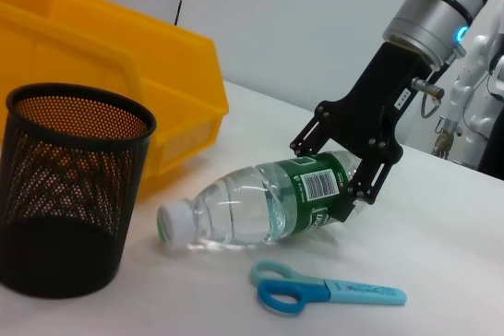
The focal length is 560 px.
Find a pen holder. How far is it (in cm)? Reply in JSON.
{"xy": [77, 141], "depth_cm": 29.6}
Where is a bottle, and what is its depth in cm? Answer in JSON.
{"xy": [265, 202], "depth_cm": 41.0}
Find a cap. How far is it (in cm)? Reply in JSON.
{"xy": [177, 229], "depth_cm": 38.1}
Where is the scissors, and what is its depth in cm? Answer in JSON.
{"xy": [306, 289], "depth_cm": 39.7}
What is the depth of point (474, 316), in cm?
44.9
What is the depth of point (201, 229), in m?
0.39
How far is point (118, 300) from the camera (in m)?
0.34
